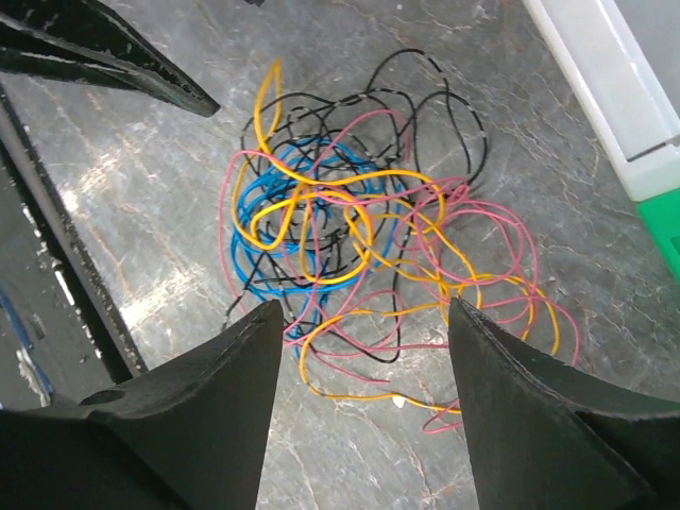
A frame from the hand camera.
Q: Which one is more distant from the lens: the spot at pixel 605,360 or the spot at pixel 233,228?
A: The spot at pixel 233,228.
Q: If I'm looking through this camera, how far away is the spot at pixel 472,328? (Unit: millimetres)
A: 115 mm.
Q: Is the spot at pixel 560,181 further away from the camera than the spot at pixel 97,102?
A: No.
Q: How far from the camera would you say the spot at pixel 275,35 is? (Unit: millimetres)
A: 248 mm.
Q: what is distance of the spot at pixel 274,293 to the camera
(Unit: millimetres)
A: 262 mm.
